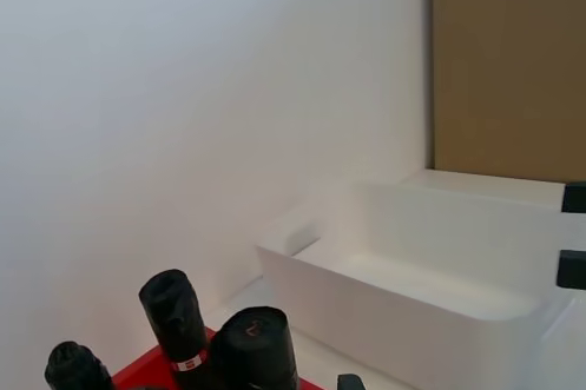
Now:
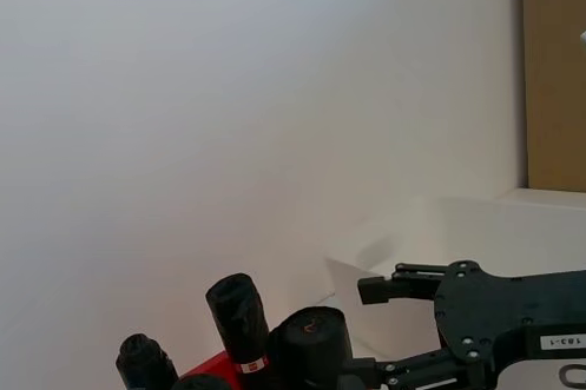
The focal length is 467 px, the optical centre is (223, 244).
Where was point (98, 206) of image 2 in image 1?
[12, 198]
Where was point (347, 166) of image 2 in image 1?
[272, 150]
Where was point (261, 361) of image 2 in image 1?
[198, 357]
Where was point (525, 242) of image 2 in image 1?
[438, 226]
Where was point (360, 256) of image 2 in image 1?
[288, 242]
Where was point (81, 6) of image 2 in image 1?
out of view
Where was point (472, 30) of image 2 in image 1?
[387, 15]
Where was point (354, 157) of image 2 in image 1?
[279, 141]
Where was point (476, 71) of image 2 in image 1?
[391, 56]
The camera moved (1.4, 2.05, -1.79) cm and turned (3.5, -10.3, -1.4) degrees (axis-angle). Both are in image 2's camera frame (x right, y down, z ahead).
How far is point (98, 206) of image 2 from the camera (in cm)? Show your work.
In image 1: (12, 198)
Lens distortion: small
Corrected for the turn = (12, 198) rotated by (-3.5, 10.3, 1.4) degrees = (108, 225)
Disparity in y = 225 − 206 = 19 px
Pixels from centre = 225 − 244 = -19 px
Depth = (focal length × move down − pixels from centre × move ahead) / disparity = (467 × 2.05 − (-19) × (-1.79)) / 19 = (957.35 − 34.01) / 19 = 923.34 / 19 = 48.6 cm
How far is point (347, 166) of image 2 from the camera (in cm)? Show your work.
In image 1: (272, 150)
Lens distortion: small
Corrected for the turn = (272, 150) rotated by (-3.5, 10.3, 1.4) degrees = (361, 179)
Disparity in x = 361 − 347 = 14 px
Pixels from centre = 361 − 223 = 138 px
Depth = (focal length × move right − pixels from centre × move ahead) / disparity = (467 × 1.4 − 138 × (-1.79)) / 14 = (653.8 − (-247.02)) / 14 = 900.82 / 14 = 64.3 cm
